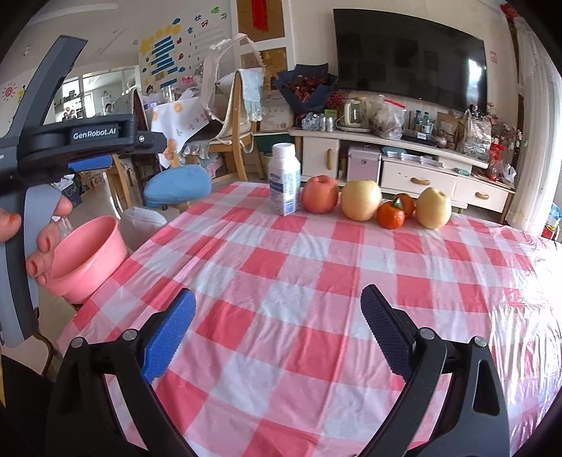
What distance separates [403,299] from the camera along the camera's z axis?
233 mm

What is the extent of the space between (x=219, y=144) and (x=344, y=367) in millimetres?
1440

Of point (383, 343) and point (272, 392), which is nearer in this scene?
point (383, 343)

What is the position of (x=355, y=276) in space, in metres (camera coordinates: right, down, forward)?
(0.107, 0.065, 0.277)

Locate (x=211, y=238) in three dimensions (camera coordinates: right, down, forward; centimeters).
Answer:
(-11.8, 1.7, 37.1)

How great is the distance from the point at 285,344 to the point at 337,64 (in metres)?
1.700

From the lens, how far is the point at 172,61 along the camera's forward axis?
5.184ft

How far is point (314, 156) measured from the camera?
4.547 feet

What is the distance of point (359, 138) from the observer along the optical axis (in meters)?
1.201

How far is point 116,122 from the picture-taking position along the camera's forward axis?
83mm

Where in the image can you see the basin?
(89, 259)

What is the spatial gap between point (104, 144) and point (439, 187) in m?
1.584

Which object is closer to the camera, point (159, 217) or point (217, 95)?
point (159, 217)

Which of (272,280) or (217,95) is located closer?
(272,280)

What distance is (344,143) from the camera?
132.8 cm

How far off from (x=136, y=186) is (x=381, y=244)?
2057 millimetres

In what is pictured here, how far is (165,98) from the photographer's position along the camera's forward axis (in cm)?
108.7

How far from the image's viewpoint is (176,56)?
5.053 feet
